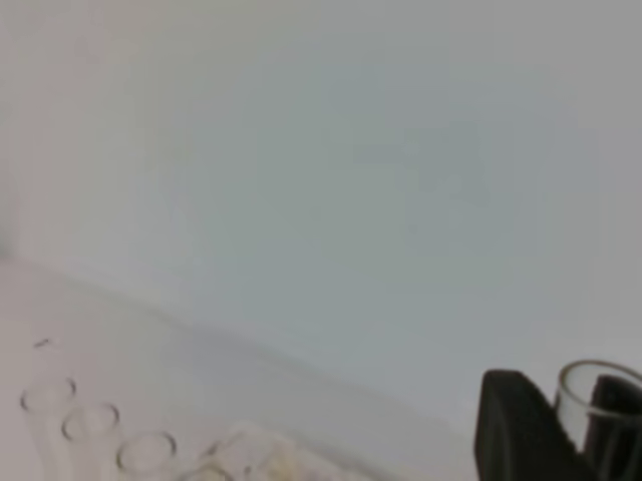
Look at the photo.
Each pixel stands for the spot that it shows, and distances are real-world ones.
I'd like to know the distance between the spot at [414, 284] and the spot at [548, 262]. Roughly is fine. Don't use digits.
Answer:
Eight centimetres.
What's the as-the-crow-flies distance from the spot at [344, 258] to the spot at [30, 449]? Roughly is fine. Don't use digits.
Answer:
Twenty-two centimetres.
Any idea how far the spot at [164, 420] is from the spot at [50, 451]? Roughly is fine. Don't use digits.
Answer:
Seven centimetres.
